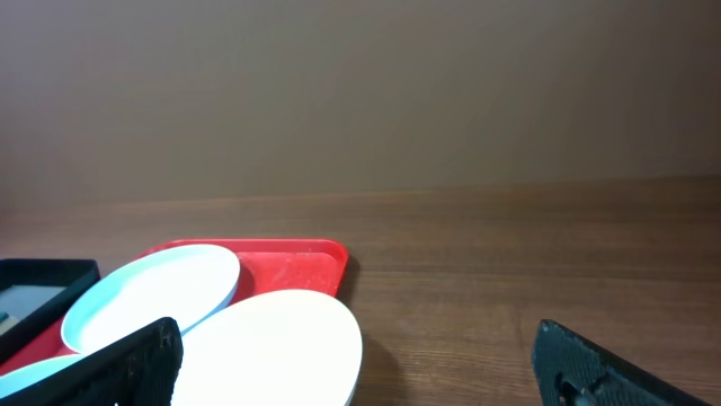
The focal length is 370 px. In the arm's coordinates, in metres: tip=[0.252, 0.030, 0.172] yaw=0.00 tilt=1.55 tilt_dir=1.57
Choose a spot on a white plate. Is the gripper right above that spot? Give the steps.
White plate: at (178, 282)
Spot straight below the gripper: below the image
Offset right in the image ≈ -0.240 m
Offset up in the image ≈ 0.283 m
Image right, in the arm's axes = (cos(yaw), sin(yaw)) = (cos(0.00), sin(0.00)) = (1.000, 0.000)
Image up, in the arm's axes = (-sin(yaw), cos(yaw)) = (0.000, 1.000)
Move = offset right * image right + offset up * image up = -0.240 * (1.000, 0.000) + 0.283 * (0.000, 1.000) = (-0.240, 0.283) m
New position = tip + move = (0.252, 0.030) + (-0.240, 0.283) = (0.012, 0.313) m
Length of the move = sqrt((-0.240)^2 + 0.283^2) = 0.371 m
Lined up (within 0.02 m)? 0.371 >= 0.02, so no
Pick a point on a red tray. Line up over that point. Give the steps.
Red tray: at (284, 264)
Spot straight below the gripper: below the image
Offset right in the image ≈ -0.114 m
Offset up in the image ≈ 0.305 m
Image right, in the arm's axes = (cos(yaw), sin(yaw)) = (cos(0.00), sin(0.00)) = (1.000, 0.000)
Image up, in the arm's axes = (-sin(yaw), cos(yaw)) = (0.000, 1.000)
Move = offset right * image right + offset up * image up = -0.114 * (1.000, 0.000) + 0.305 * (0.000, 1.000) = (-0.114, 0.305) m
New position = tip + move = (0.252, 0.030) + (-0.114, 0.305) = (0.138, 0.335) m
Length of the move = sqrt((-0.114)^2 + 0.305^2) = 0.326 m
Already lined up (within 0.02 m)? 0.326 >= 0.02, so no
